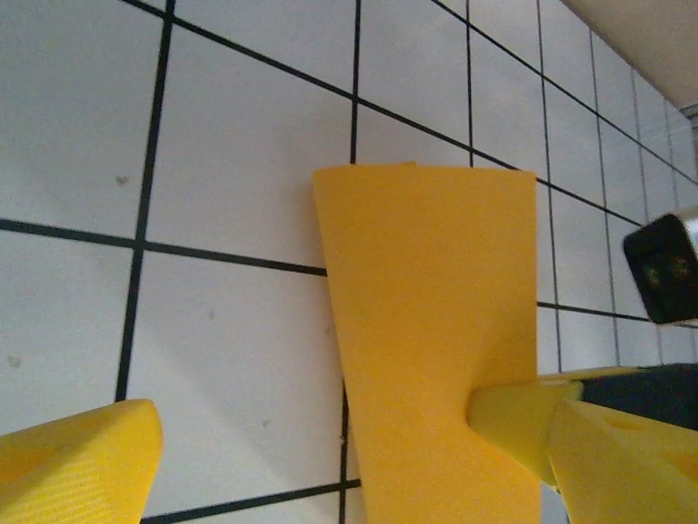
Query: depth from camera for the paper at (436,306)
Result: Around 18.3 cm.
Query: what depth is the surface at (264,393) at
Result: Around 18.6 cm.
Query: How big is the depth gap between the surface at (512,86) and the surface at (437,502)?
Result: Around 15.9 cm.
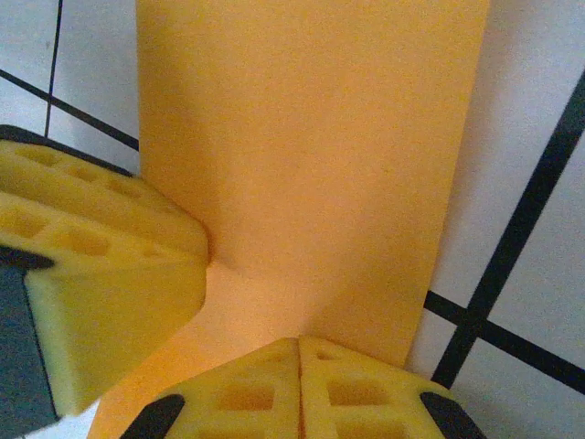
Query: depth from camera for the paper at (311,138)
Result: Around 8.4 cm.
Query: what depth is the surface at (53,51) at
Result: Around 16.7 cm.
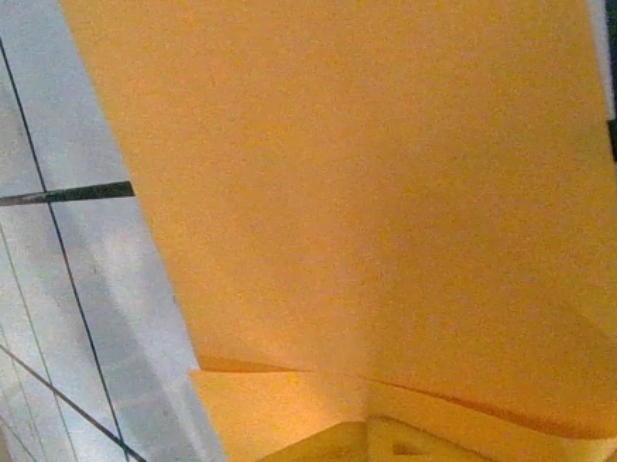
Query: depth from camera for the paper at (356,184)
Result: Around 8.0 cm.
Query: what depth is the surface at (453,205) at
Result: Around 6.8 cm.
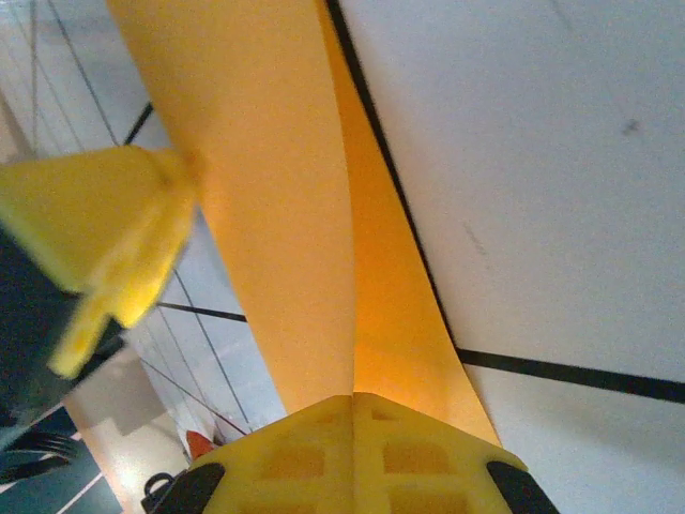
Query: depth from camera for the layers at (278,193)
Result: Around 12.4 cm.
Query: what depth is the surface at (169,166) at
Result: Around 12.8 cm.
